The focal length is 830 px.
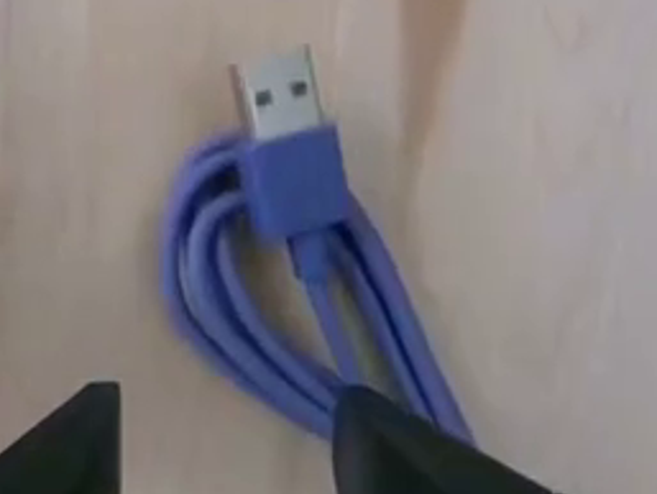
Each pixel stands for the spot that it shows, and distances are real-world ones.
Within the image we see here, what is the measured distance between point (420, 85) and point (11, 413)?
92 mm

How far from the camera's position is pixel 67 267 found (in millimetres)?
128

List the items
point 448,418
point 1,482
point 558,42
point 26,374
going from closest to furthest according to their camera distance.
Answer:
point 1,482, point 26,374, point 448,418, point 558,42

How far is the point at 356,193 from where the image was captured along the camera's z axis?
15.3 centimetres

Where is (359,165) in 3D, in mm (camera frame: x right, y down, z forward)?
(5, -14, 153)

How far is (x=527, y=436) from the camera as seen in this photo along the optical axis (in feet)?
0.575

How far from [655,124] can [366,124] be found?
67 mm

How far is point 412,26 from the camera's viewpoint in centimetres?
15.7

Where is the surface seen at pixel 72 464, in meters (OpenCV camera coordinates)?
(-0.024, 0.021, 0.076)

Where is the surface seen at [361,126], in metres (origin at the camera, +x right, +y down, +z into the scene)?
(0.005, -0.021, 0.153)

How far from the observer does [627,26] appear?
0.594ft

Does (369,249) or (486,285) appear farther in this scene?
(486,285)

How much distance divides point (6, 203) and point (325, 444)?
7.2 centimetres

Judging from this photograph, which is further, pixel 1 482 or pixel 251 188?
pixel 251 188

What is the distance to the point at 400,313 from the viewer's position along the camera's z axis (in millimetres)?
147

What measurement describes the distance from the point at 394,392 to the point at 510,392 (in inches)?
1.22

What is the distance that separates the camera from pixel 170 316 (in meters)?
0.136

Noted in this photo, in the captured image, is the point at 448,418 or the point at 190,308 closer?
the point at 190,308

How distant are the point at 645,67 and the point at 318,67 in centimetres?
7.3

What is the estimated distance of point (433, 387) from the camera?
15.0cm

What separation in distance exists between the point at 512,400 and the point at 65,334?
9.1 centimetres

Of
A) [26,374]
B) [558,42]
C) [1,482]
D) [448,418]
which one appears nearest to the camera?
[1,482]

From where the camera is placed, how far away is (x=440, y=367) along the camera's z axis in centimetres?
16.4
